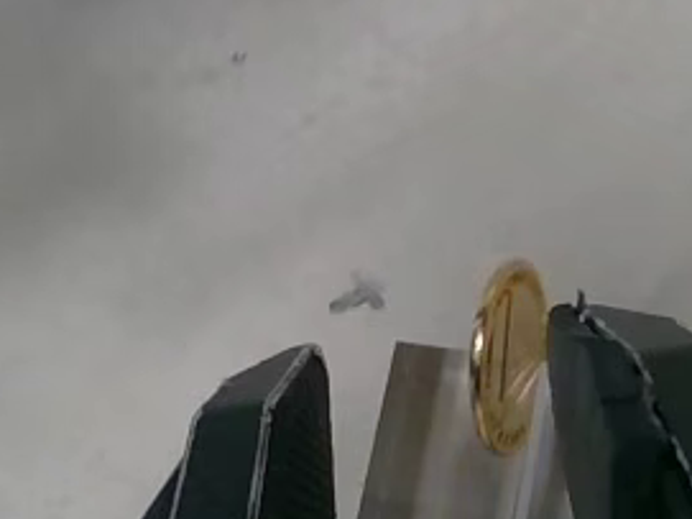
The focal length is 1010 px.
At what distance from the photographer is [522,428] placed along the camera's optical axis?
4.77 inches

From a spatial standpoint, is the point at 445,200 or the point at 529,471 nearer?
the point at 529,471

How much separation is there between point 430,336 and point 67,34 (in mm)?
88

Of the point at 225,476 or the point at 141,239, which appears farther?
the point at 141,239

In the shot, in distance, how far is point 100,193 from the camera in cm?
16.4

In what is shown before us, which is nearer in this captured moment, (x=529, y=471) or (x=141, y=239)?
(x=529, y=471)

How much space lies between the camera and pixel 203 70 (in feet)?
0.568

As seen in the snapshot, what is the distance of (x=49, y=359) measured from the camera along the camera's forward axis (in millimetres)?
151

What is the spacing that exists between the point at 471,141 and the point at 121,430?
0.069 m

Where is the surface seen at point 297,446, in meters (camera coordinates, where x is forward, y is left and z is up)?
(0.083, 0.004, -0.015)

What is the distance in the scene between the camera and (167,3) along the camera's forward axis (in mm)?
182

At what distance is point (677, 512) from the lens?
0.068 meters

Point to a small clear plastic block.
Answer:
(468, 507)

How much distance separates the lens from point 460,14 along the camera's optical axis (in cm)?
17.2

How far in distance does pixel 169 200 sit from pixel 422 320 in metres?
0.046

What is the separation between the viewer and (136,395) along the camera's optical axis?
0.147 metres

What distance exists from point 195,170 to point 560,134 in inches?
2.28

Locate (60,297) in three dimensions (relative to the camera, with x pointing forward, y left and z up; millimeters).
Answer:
(156, 44, -6)
